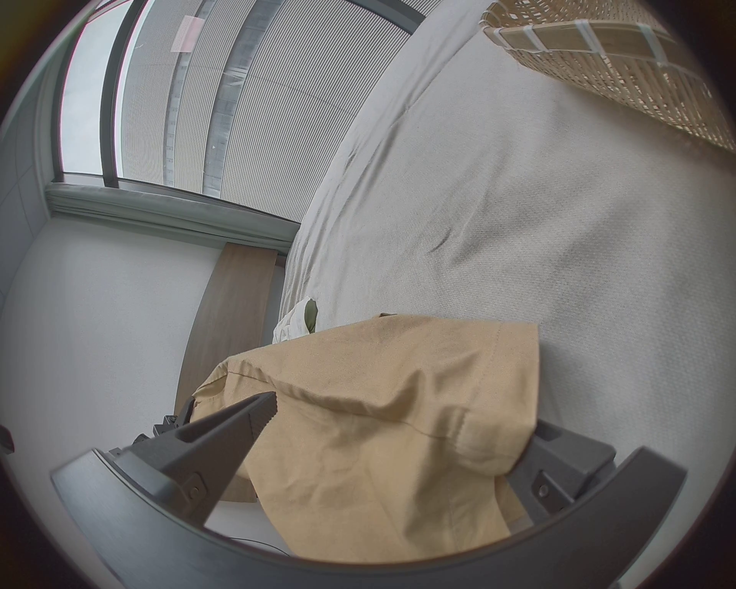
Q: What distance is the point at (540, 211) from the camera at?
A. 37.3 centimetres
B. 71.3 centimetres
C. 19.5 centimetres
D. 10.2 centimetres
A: D. 10.2 centimetres
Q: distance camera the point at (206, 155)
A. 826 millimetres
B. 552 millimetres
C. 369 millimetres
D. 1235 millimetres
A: A. 826 millimetres
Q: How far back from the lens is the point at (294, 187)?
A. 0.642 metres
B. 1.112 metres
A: B. 1.112 metres
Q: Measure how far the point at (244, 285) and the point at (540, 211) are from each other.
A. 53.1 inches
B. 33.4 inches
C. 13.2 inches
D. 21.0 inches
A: A. 53.1 inches
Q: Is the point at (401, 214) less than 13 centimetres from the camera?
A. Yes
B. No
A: B. No
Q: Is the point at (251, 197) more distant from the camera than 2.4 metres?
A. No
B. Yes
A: A. No
